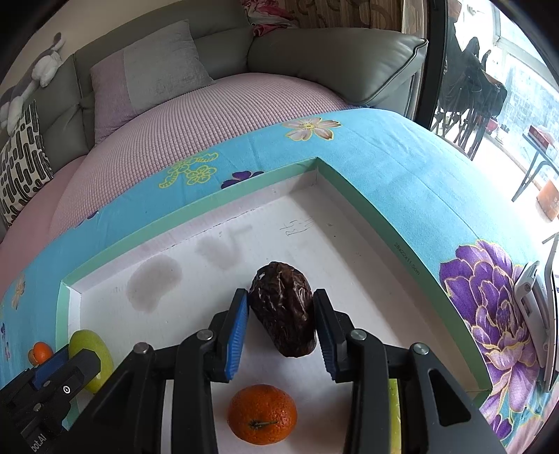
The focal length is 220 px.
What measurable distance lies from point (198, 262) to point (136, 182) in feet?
0.730

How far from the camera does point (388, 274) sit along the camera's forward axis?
0.453 feet

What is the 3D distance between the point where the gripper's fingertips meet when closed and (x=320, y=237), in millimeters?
60

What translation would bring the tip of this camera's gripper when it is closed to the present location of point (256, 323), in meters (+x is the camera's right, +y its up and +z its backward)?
(-0.015, -0.017, -0.001)

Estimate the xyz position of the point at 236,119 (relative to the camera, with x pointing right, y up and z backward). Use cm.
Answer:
(-6.9, 20.0, -31.1)

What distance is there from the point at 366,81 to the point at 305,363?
466mm

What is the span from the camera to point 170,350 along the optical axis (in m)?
0.072

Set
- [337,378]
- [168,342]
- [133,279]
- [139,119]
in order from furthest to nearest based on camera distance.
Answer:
[139,119]
[133,279]
[168,342]
[337,378]

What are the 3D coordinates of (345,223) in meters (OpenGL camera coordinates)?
(0.054, 0.014, -0.168)

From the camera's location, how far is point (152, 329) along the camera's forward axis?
13.1 centimetres

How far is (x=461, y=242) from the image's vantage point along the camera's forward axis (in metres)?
0.138

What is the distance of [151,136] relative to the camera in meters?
0.319

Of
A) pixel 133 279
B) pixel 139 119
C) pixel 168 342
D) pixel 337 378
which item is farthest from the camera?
pixel 139 119

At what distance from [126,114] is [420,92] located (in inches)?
41.86

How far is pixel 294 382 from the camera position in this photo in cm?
10.6

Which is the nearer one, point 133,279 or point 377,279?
point 377,279

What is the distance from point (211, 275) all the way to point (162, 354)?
88mm

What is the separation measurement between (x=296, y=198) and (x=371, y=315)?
0.117m

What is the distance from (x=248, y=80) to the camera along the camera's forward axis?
1.465ft

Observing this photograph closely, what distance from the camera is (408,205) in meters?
0.169

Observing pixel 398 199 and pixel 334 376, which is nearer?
pixel 334 376

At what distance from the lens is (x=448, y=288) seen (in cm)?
12.1

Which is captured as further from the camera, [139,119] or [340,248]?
[139,119]

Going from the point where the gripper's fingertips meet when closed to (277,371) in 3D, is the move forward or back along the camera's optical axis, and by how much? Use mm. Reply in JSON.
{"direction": "back", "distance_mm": 18}

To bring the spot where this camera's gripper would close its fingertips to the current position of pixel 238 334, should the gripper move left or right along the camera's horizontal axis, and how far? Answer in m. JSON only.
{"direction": "left", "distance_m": 0.019}

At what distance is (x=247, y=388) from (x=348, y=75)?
505 mm

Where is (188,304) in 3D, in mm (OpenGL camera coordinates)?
(-66, -47, -142)
